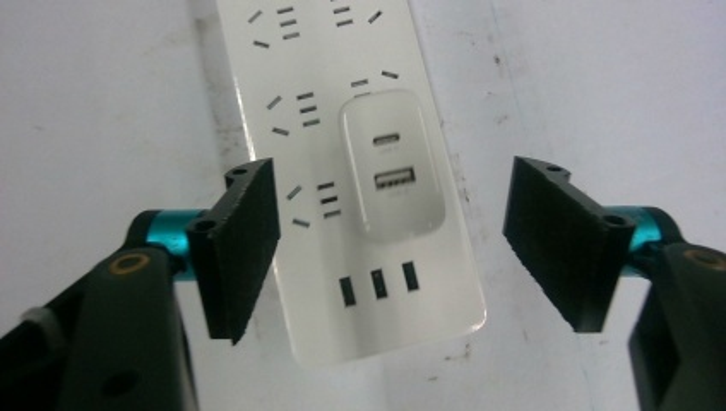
Query: what depth is the small white charger seen at [394, 168] at
Round it.
Result: Looks like 0.16 m.
Query: Which sits in front relative to the camera, pixel [589, 55] or pixel [523, 175]?
Result: Pixel [523, 175].
Query: Find the distance between pixel [382, 213] and the camera. Round it.
Result: The depth is 0.16 m.
